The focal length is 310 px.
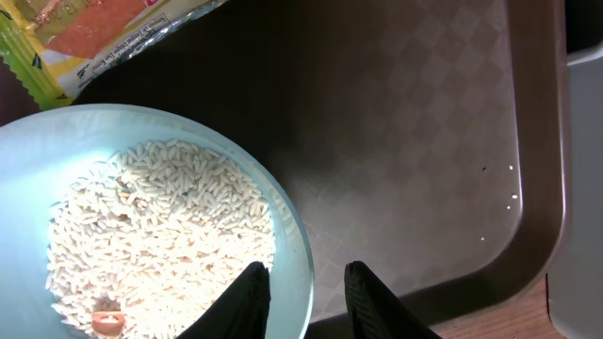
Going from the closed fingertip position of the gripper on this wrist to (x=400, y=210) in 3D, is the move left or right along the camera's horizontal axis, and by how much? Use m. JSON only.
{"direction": "right", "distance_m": 0.050}

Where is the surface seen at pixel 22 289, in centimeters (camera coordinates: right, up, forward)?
(-10.7, -4.5, 11.6)

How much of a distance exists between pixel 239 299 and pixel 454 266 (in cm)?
13.7

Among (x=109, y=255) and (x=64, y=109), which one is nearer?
(x=64, y=109)

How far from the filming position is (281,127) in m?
0.14

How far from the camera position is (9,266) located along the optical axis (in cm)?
11.3

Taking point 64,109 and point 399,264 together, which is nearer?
point 64,109

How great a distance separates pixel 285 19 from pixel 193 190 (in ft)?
0.27

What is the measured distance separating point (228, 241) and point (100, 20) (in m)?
0.10

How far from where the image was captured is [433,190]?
0.507ft

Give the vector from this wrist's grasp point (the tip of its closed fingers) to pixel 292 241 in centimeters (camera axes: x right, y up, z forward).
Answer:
(-0.4, 0.6, 2.4)

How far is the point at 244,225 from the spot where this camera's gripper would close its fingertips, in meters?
0.04

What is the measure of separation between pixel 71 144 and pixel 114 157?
0.57 inches

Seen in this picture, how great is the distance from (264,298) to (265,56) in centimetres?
9.6

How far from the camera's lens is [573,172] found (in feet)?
0.48

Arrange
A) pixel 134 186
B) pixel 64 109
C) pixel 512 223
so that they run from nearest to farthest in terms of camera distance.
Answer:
pixel 64 109 → pixel 134 186 → pixel 512 223

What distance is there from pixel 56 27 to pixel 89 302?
0.11 meters

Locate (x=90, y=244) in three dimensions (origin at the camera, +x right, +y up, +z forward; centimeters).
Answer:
(-8.6, -3.0, 12.3)

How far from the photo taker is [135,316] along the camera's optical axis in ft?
0.42

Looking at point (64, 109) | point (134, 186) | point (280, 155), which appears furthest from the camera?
point (280, 155)

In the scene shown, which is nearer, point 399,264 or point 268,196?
point 268,196

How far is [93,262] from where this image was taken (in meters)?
0.12

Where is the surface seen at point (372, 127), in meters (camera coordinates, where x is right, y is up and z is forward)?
(0.032, 0.020, 0.144)

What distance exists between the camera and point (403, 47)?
0.14m

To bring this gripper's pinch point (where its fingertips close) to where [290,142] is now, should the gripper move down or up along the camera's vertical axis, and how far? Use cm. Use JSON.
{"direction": "up", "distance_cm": 4.6}

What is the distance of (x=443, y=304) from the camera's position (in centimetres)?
16.2

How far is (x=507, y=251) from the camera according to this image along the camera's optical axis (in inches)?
6.56
